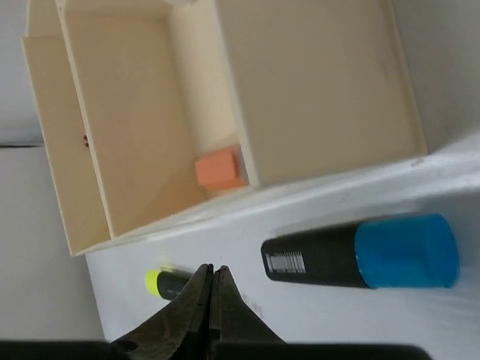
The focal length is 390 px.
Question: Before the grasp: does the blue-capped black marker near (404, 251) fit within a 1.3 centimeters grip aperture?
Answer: no

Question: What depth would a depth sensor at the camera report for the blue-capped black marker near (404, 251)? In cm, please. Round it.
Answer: 14 centimeters

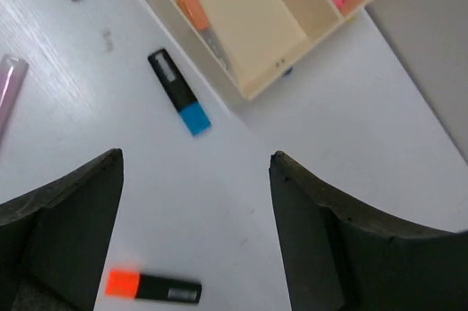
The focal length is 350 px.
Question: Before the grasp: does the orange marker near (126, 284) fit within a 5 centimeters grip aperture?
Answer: yes

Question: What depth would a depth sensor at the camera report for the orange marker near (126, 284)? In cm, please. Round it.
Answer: 37 centimeters

